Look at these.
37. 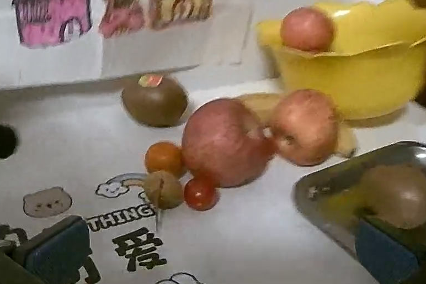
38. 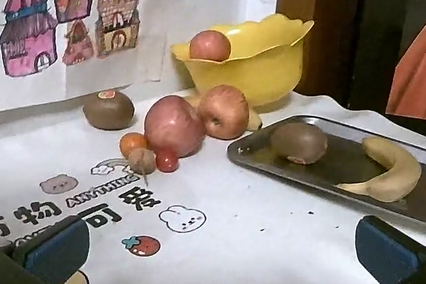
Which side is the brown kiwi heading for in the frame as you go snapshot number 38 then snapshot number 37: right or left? Left
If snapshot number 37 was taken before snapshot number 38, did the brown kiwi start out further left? Yes
